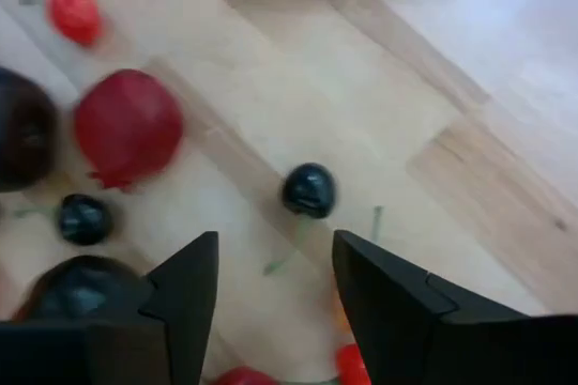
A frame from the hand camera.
[request] From fingertips to the small dark cherry, what's the distance, in meters? Digits only.
[reply] 0.045
[request] From fingertips to the dark red fruit, what's the distance, in meters? Digits only.
[reply] 0.076
